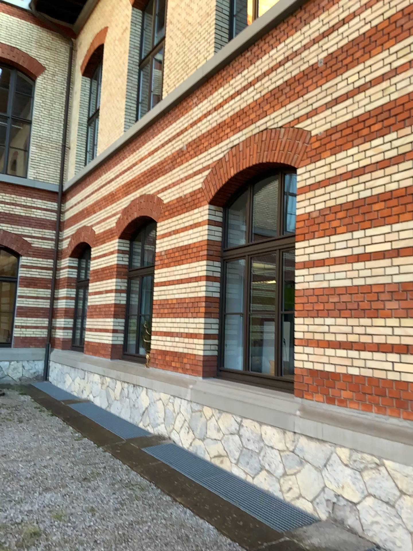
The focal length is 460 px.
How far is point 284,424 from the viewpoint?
14.5ft

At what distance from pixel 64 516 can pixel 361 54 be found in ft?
15.8

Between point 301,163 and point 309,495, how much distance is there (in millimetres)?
3186

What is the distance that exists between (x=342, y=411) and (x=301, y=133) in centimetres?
278

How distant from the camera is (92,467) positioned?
498cm

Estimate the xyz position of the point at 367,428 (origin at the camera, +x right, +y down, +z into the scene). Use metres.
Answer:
(1.33, 1.30, 3.76)

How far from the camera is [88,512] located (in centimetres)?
389

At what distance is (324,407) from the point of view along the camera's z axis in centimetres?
416

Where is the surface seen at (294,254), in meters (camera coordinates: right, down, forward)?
(0.92, -0.16, 4.70)

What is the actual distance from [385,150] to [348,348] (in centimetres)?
174

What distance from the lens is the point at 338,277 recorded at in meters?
4.20

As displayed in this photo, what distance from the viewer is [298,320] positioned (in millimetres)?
4570

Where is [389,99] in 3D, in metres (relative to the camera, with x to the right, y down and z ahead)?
(1.57, -1.46, 3.91)

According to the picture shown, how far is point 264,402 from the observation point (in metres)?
4.77

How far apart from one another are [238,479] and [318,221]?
107 inches

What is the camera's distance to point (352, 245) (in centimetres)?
409

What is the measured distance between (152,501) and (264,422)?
1301mm

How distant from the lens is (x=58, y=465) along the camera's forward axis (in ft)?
16.3
